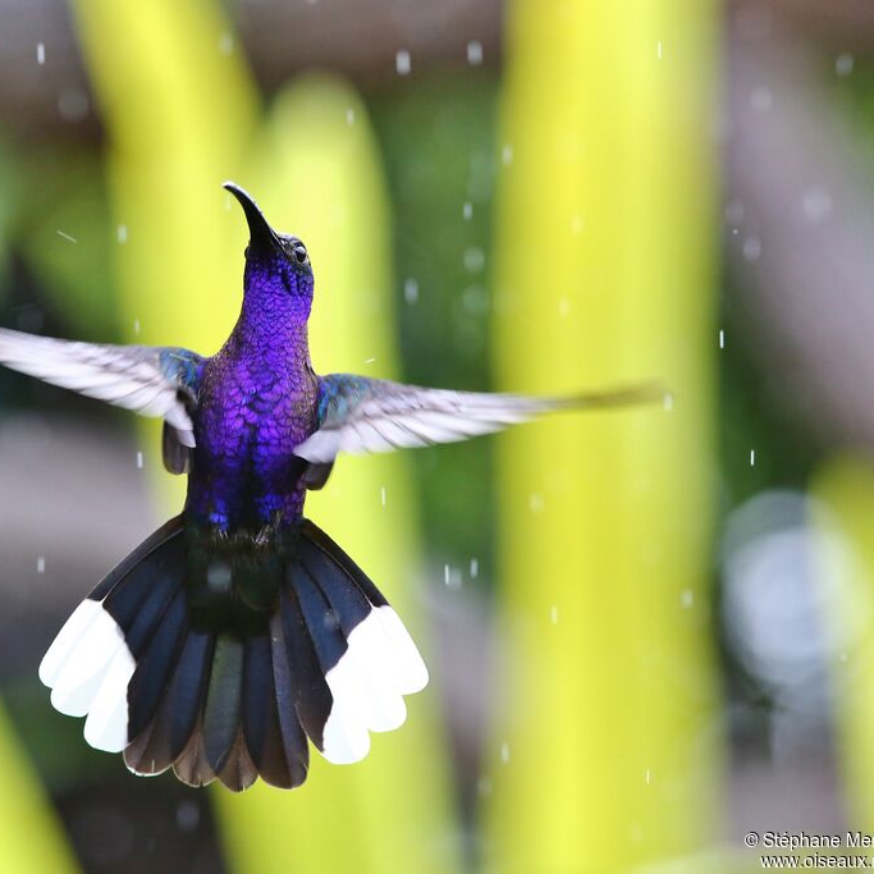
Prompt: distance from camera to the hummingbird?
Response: Approx. 51 centimetres

